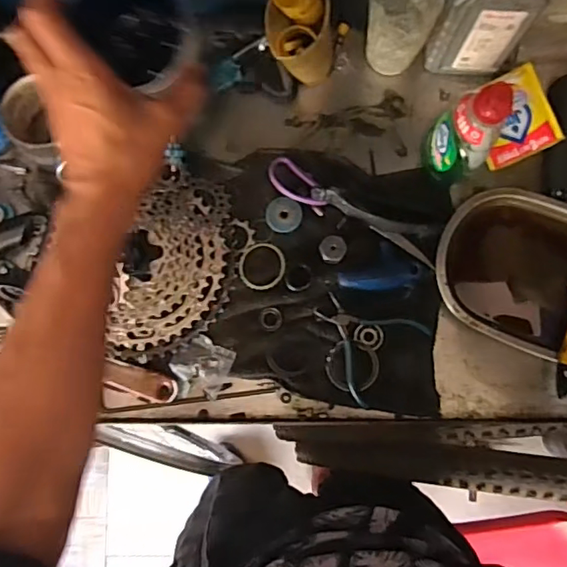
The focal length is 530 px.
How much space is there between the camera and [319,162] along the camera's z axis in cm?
56.3

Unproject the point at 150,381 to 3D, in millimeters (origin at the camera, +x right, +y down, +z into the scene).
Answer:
(-129, 99, 553)

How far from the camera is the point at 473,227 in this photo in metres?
0.53

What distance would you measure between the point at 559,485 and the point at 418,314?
13.58 inches

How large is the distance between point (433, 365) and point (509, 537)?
2.125 ft

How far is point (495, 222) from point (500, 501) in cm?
69.0

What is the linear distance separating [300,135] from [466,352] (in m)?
0.29

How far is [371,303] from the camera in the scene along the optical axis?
537 millimetres

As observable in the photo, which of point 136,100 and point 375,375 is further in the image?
point 375,375

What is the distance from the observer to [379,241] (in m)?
0.55

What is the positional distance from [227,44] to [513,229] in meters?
0.35

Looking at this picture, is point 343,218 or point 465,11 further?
point 343,218

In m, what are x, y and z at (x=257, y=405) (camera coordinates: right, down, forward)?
(-0.022, 0.125, 0.549)

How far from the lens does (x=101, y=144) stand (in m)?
0.39

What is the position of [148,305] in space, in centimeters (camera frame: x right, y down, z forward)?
(-12.9, 2.2, 54.4)

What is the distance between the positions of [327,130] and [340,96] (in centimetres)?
5.1

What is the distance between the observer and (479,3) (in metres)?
0.44

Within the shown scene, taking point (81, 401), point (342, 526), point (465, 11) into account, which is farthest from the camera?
point (342, 526)

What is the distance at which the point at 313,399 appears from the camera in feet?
1.78

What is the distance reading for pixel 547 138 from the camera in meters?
0.54

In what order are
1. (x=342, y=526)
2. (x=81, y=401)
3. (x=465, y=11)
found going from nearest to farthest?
(x=81, y=401), (x=465, y=11), (x=342, y=526)

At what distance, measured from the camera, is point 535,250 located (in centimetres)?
54.2
